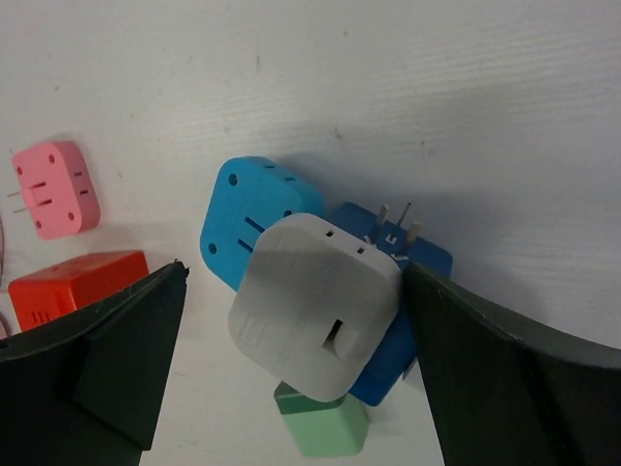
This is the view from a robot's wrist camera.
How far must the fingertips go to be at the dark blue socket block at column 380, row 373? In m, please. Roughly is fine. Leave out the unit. 0.06
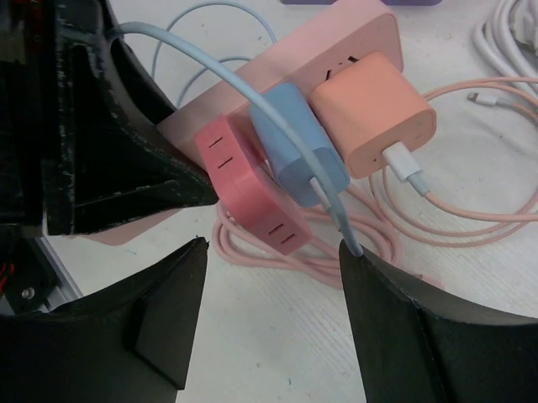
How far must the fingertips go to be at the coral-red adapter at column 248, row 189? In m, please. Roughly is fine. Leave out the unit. 0.04
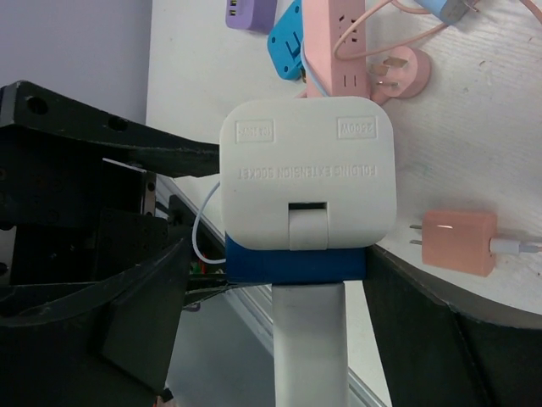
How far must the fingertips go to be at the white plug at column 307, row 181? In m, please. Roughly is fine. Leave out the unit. 0.04
